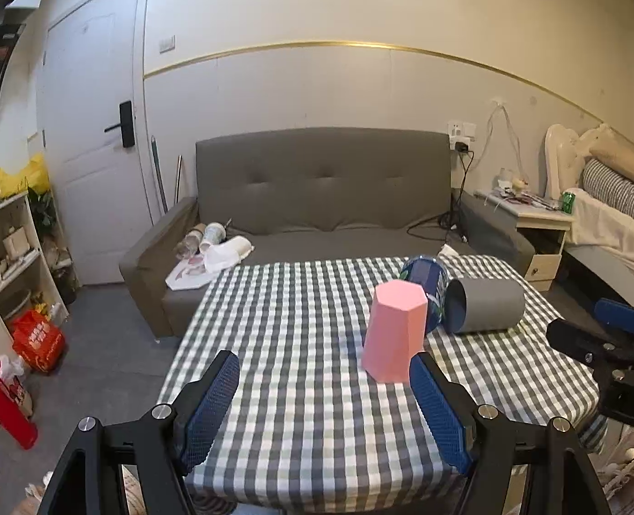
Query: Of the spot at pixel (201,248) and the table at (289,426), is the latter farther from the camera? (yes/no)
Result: No.
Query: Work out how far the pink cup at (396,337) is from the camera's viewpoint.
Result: It's 0.243 m away.
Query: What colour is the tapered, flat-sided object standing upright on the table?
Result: Pink
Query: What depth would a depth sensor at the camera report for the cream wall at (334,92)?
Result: Maybe 1.116 m.
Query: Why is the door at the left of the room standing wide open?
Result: It isn't; the door is closed.
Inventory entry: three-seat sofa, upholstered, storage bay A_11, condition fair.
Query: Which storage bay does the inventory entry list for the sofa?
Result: The sofa is listed under storage bay A_11.
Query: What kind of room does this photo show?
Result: It shows a lived-in room at home, with a sofa, a cloth-covered table and part of a bed.
